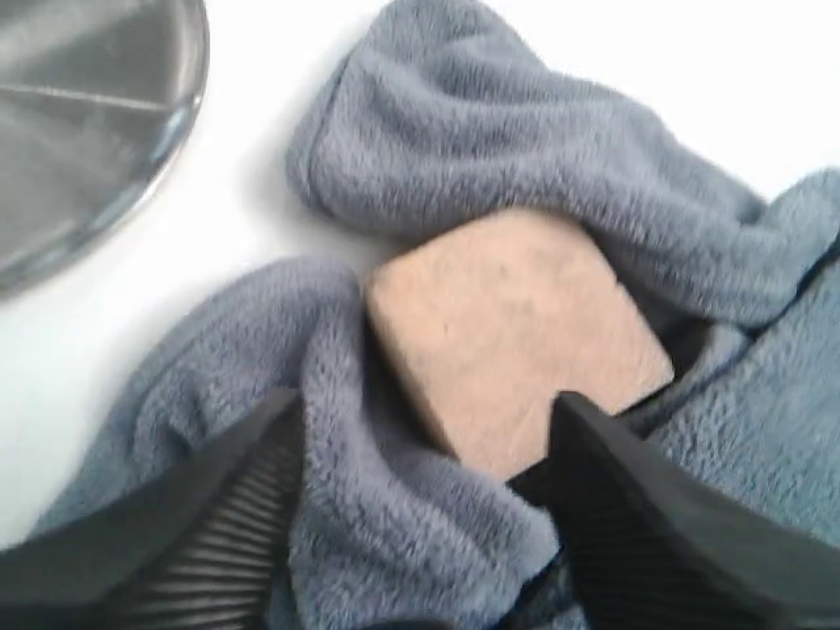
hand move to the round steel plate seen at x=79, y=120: left: 0.158 m, up: 0.041 m, forward: 0.216 m
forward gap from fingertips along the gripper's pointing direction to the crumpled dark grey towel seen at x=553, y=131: 0.145 m
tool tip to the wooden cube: 0.099 m
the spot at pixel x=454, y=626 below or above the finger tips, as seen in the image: below
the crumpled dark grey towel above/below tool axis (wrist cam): up: 0.044 m
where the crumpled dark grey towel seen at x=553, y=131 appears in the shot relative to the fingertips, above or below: above
